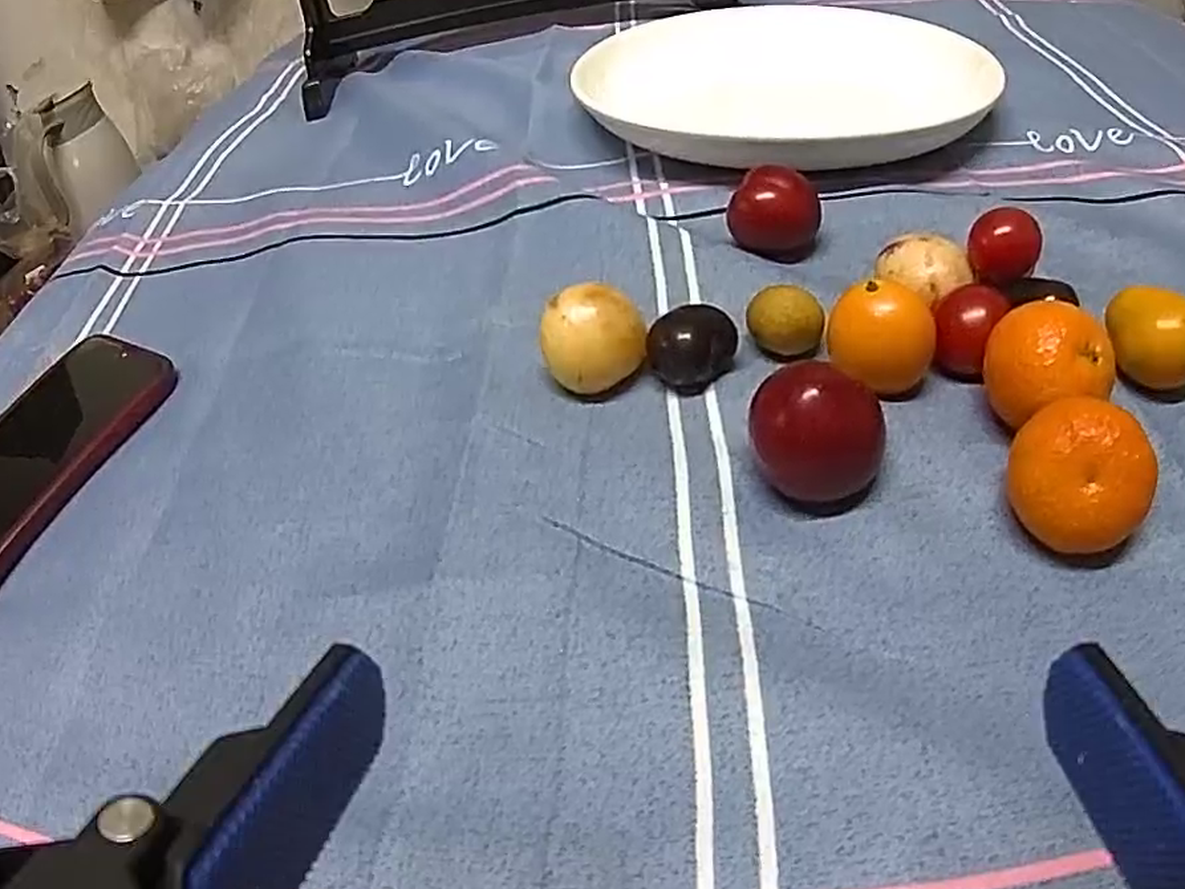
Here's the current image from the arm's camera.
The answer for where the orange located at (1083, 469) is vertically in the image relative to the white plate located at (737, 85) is down.
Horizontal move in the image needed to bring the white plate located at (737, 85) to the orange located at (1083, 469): right.
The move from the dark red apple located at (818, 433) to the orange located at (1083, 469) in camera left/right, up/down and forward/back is 7.1 cm to the right, 1.0 cm down and 1.9 cm back.
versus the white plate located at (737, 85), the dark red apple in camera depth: closer
